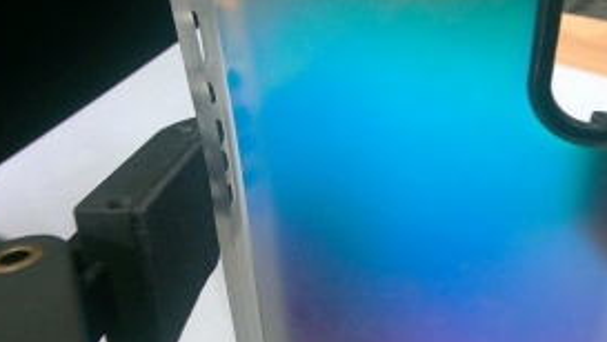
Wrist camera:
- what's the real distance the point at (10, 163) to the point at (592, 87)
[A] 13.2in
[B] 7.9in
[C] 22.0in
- C
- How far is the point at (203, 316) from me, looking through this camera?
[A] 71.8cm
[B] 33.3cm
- B
